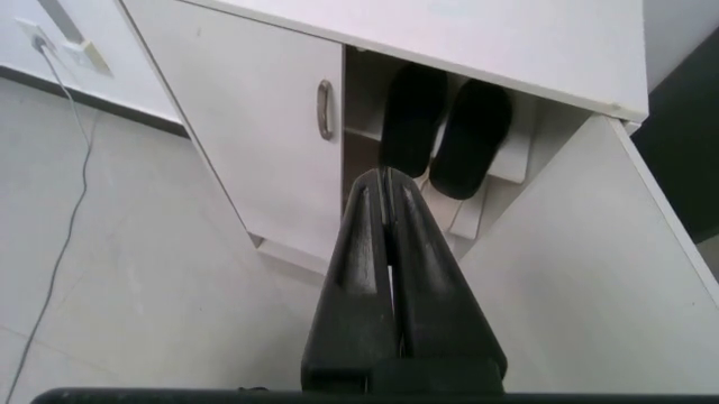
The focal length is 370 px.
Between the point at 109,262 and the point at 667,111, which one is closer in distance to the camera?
the point at 667,111

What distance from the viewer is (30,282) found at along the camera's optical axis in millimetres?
1220

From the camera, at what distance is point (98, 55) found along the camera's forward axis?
41.91 inches

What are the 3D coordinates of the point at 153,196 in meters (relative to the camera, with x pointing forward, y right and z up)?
(1.377, -0.770, 0.017)

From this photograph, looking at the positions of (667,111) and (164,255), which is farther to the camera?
(164,255)

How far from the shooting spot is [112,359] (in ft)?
3.630

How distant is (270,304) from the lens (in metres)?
1.183

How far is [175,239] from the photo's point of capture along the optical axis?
1301mm

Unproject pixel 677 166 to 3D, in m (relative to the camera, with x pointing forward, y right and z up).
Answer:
(0.529, 0.467, 0.051)

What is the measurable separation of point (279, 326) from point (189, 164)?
719 millimetres

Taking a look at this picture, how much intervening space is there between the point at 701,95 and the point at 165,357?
137.8 cm

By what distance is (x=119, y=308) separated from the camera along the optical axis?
1178mm

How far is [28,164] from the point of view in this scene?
1.453 m

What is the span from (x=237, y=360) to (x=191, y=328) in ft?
0.605

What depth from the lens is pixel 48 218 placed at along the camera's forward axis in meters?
1.349

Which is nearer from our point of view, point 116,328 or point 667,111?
point 667,111

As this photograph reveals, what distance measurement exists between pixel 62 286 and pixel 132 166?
483 millimetres

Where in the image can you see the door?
(584, 258)
